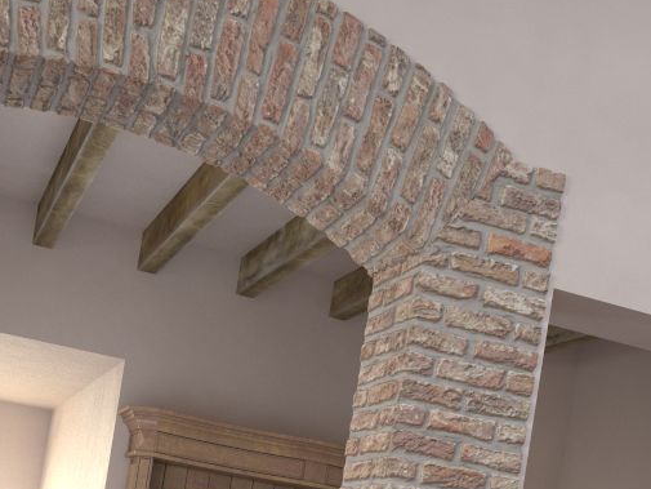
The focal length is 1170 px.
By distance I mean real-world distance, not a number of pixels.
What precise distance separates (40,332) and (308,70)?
9.72 ft

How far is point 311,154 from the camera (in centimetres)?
348

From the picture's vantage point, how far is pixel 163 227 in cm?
576

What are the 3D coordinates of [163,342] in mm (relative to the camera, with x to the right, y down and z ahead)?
(-847, 498, 6200)

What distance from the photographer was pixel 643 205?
152 inches

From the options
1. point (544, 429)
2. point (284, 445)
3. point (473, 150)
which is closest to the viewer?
point (473, 150)

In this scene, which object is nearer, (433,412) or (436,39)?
(433,412)

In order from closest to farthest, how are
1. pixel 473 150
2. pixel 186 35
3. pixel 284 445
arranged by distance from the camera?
pixel 186 35
pixel 473 150
pixel 284 445

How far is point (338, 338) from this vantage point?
6.55m

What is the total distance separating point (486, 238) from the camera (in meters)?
3.63

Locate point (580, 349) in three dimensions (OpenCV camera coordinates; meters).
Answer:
(1.52, 0.61, 7.08)

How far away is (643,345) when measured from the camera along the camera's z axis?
4.17 metres

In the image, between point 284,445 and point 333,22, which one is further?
point 284,445

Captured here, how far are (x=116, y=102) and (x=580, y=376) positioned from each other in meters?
4.21

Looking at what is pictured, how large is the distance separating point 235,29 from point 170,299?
297 centimetres

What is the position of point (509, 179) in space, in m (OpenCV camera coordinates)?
(0.55, -0.18, 3.70)

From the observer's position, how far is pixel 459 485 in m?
3.43

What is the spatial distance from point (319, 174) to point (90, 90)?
0.67 metres

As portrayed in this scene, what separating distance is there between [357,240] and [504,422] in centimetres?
74

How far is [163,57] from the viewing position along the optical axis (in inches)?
133

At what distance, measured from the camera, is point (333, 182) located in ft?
11.6

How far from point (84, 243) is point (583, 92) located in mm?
3098
